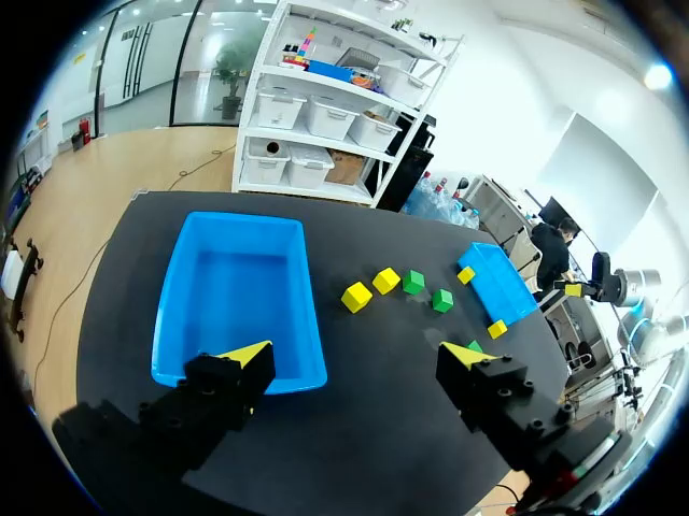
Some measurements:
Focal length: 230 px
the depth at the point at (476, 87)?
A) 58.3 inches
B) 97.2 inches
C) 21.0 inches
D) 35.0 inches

A

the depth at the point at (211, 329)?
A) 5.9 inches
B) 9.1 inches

B

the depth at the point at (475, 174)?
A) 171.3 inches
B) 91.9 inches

B

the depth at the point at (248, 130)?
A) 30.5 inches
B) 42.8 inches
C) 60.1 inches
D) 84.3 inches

B

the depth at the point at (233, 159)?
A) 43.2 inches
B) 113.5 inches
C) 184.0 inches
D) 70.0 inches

D

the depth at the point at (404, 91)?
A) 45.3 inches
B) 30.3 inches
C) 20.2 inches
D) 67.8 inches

A

